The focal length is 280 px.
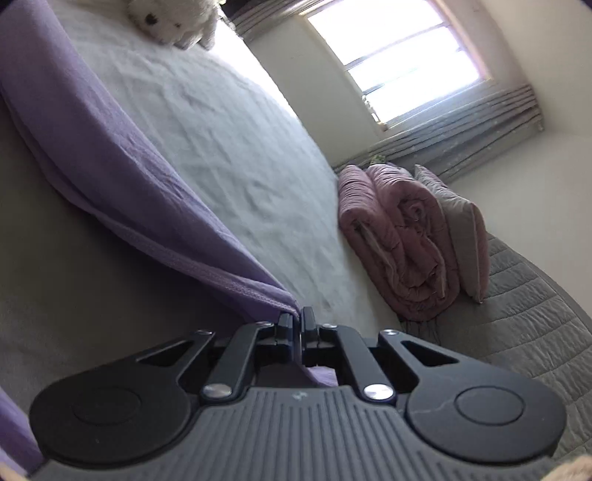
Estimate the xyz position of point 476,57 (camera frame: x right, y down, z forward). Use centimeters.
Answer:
(171.0, -180.0, 174.8)

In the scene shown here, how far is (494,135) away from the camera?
1.902 metres

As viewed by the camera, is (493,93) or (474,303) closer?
(474,303)

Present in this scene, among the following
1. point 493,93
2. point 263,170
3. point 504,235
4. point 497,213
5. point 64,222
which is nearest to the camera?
point 64,222

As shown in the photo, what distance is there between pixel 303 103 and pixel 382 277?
1879 mm

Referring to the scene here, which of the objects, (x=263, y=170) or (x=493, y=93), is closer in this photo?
(x=263, y=170)

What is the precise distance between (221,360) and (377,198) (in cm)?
85.0

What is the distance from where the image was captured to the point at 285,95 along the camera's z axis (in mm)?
2140

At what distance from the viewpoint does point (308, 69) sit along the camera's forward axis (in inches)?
80.33

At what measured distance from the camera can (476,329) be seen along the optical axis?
72.6 cm

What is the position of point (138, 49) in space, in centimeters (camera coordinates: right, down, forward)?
(-19.9, -24.5, 23.4)

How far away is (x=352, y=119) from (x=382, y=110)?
379mm

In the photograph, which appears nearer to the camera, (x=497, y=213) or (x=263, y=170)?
(x=263, y=170)

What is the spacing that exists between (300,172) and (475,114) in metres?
2.151

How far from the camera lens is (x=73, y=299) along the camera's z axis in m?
0.093

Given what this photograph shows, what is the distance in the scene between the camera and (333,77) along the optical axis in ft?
6.720

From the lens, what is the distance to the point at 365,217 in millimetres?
769

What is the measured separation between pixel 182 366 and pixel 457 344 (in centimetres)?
88.3

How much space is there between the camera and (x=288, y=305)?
152 millimetres

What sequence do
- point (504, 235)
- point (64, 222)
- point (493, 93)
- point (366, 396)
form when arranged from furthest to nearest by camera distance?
point (493, 93) → point (504, 235) → point (64, 222) → point (366, 396)

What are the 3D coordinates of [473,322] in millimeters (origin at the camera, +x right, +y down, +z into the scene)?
(591, 256, 764)

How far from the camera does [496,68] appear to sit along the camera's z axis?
1707 millimetres

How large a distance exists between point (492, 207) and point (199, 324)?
1.931 metres
